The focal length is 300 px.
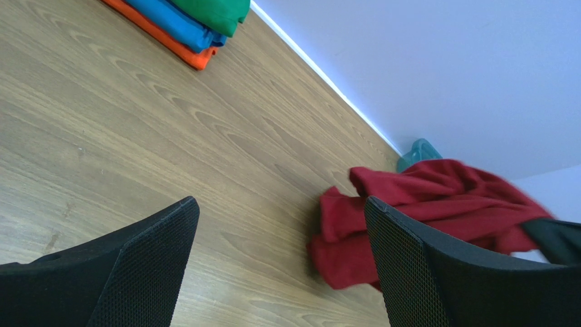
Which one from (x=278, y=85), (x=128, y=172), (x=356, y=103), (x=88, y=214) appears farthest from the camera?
(x=356, y=103)

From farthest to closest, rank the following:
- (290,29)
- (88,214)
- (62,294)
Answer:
1. (290,29)
2. (88,214)
3. (62,294)

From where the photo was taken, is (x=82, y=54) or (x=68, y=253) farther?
(x=82, y=54)

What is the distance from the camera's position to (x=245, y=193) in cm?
43.8

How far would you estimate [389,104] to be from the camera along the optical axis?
77.5 centimetres

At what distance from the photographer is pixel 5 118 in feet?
0.892

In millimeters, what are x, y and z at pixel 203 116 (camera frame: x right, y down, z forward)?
(-130, -74, 429)

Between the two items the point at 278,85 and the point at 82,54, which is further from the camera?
the point at 278,85

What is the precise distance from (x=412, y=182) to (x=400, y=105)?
0.425 m

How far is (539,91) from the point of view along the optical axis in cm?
67.0

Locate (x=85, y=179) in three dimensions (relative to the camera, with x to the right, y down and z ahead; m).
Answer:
(-0.213, 0.012, 0.300)

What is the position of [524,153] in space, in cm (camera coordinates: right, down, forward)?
(65.7, -4.1, 82.5)

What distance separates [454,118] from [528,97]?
15.9 cm

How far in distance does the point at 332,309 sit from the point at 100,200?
0.378 metres

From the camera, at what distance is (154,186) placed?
0.347 m

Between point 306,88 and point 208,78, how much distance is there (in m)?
0.250

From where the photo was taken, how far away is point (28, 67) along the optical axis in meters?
0.298

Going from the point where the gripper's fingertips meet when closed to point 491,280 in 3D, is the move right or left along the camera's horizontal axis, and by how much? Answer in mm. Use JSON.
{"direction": "right", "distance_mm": 43}

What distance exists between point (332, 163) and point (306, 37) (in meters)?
0.296

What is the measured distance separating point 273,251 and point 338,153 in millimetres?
297

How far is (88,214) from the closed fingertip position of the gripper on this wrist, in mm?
247

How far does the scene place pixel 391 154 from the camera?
848 millimetres

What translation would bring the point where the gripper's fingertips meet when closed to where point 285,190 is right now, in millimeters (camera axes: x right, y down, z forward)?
(-5, 19, 350)

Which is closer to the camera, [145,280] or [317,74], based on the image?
[145,280]

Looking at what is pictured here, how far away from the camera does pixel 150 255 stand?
100 millimetres

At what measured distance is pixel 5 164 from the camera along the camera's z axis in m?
0.262

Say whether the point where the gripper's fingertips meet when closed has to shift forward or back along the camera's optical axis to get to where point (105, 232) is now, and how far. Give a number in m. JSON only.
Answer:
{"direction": "forward", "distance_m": 0.149}
